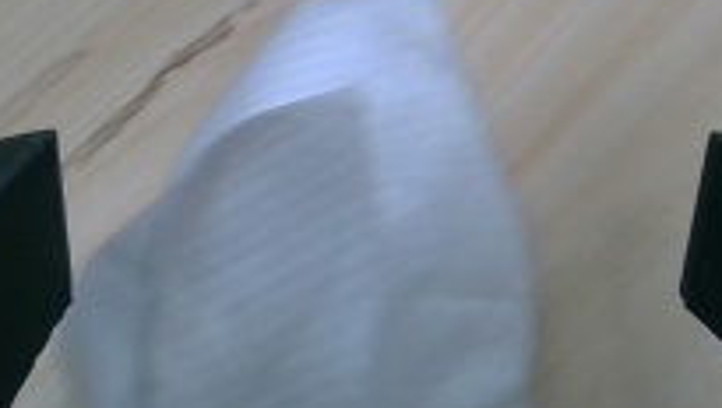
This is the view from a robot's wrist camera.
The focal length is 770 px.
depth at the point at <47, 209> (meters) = 0.087
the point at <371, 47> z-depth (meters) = 0.141
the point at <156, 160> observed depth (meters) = 0.164
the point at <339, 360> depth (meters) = 0.117
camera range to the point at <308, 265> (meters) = 0.120
